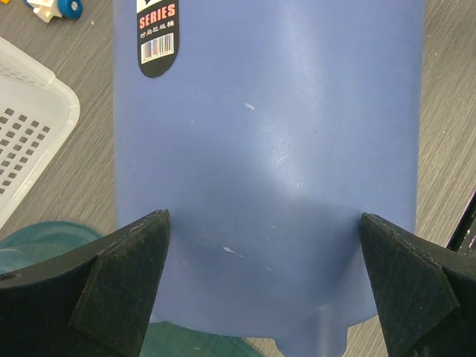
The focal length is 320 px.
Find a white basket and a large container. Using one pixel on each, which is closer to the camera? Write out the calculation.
White basket: at (16, 107), depth ≈ 32.6 cm
Large container: at (266, 87), depth ≈ 14.1 cm
Comparison: 14.1 < 32.6
Closer: large container
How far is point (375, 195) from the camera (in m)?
0.15
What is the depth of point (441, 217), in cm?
33.6
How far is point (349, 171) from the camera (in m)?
0.15
